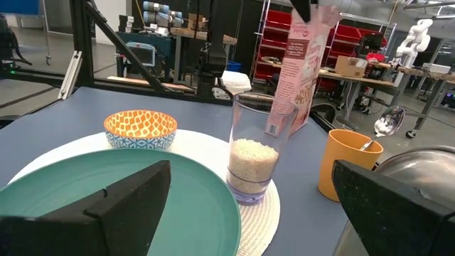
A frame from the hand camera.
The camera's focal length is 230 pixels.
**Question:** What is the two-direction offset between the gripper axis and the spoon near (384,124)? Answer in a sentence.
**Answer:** To center the spoon near (384,124) on the tool axis, the gripper moves 9.2 inches to the right and 2.5 inches down.

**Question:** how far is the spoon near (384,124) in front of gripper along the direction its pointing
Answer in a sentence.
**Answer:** Projected onto the approach axis, the distance from the fingertips to the spoon near (384,124) comes to 9.5 inches.

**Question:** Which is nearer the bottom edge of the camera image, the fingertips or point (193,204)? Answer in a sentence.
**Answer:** Point (193,204) is nearer the bottom of the camera image than the fingertips.

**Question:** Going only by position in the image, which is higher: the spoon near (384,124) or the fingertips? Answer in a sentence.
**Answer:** The spoon near (384,124) is higher in the image.

